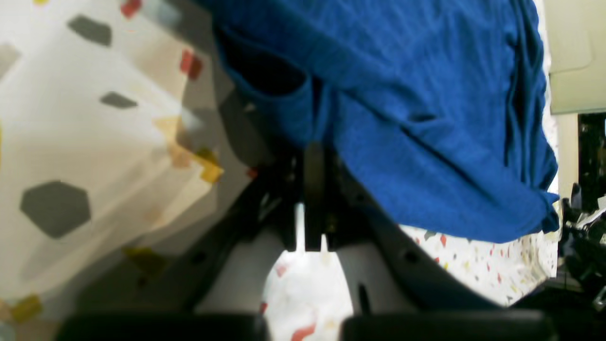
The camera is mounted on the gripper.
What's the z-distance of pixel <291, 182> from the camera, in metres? 0.096 metres
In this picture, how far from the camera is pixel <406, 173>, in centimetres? 16.9 centimetres
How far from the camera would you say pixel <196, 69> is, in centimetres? 8.8 centimetres
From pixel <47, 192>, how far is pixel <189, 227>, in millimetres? 37 millimetres
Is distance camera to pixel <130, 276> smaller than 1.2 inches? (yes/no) no
